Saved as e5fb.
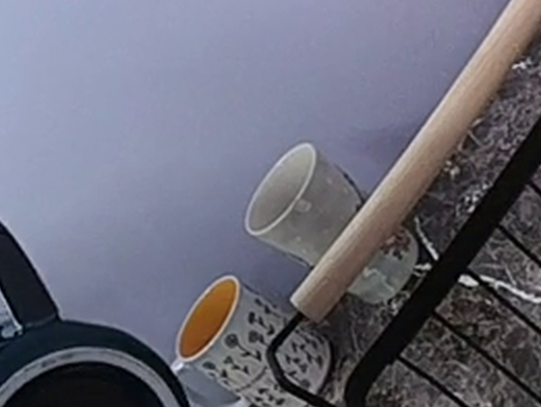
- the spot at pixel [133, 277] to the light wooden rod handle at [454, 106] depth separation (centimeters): 41
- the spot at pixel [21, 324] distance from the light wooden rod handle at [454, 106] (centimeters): 22
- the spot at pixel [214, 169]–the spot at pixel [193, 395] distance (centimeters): 23
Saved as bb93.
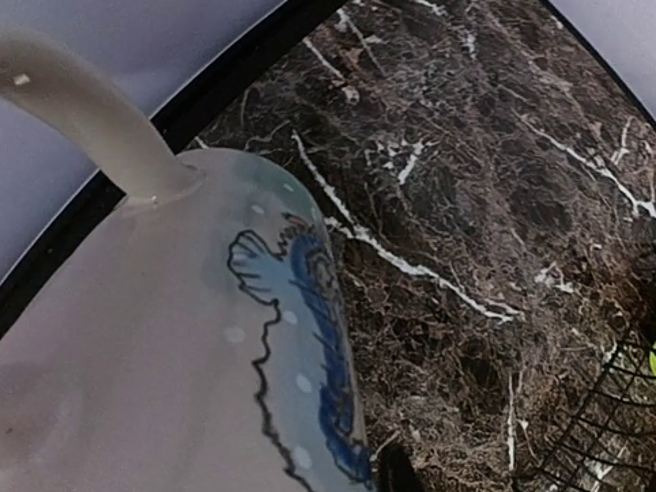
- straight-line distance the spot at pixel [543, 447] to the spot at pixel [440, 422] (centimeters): 11
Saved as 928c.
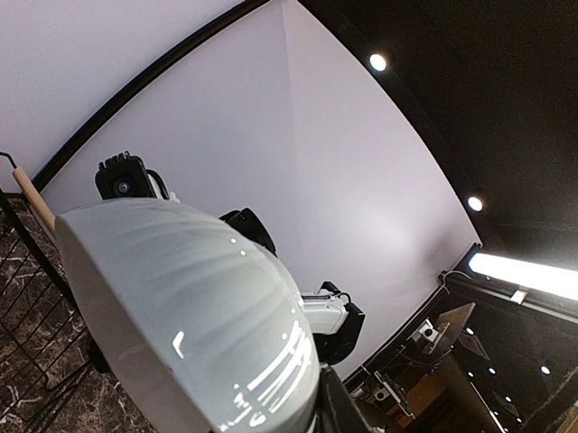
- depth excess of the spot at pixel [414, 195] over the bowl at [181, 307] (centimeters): 77
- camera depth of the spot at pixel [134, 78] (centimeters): 69
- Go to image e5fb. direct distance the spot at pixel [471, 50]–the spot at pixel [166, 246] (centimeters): 40
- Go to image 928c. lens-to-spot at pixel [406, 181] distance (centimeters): 83
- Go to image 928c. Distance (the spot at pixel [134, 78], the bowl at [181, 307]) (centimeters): 82
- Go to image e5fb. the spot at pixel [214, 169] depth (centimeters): 72
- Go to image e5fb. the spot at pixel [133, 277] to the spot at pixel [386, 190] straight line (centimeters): 46
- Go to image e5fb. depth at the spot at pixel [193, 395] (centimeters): 66
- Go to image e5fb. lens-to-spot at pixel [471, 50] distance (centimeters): 77
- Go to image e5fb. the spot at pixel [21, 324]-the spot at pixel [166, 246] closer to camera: spot at pixel [21, 324]
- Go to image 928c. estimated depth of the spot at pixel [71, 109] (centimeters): 58
